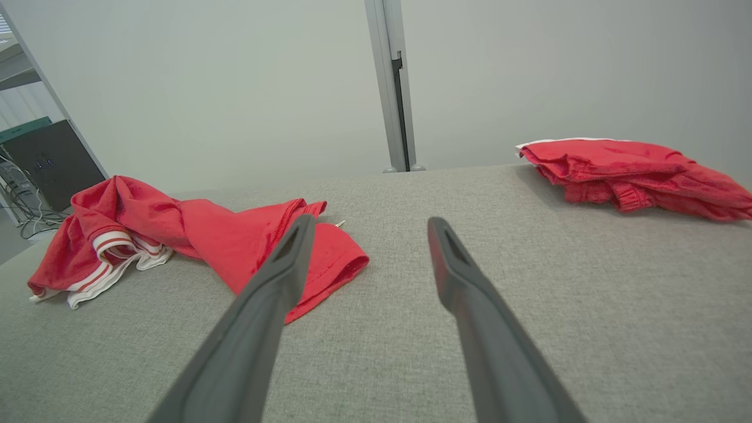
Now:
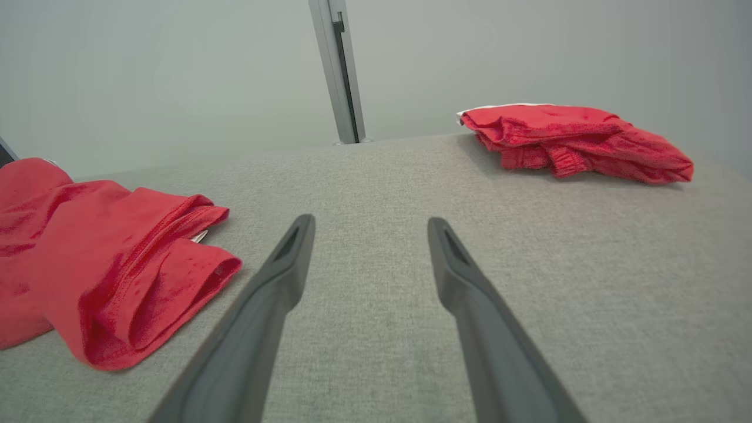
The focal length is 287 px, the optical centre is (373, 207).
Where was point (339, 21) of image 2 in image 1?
[398, 59]
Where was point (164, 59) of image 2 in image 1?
[241, 92]
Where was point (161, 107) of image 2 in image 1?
[234, 133]
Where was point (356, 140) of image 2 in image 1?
[407, 167]
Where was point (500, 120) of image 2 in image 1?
[566, 157]
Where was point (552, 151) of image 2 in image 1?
[616, 187]
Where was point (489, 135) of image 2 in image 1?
[553, 170]
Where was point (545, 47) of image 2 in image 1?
[599, 80]
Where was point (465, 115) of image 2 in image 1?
[525, 149]
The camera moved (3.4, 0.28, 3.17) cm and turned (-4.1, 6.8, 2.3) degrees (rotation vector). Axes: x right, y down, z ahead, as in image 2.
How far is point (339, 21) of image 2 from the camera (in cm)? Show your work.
In image 1: (398, 59)
Lens distortion: small
Without the rotation = (398, 59) rotated by (4.1, -6.8, -2.3) degrees = (358, 32)
Parallax in x = 358 - 339 = 19 px
Pixels from centre = 358 - 373 = -15 px
Depth = (focal length * move right - pixels from centre * move ahead) / parallax = (287 * 3.4 - (-15) * 3.17) / 19 = (975.8 - (-47.55)) / 19 = 1023.35 / 19 = 53.9 cm
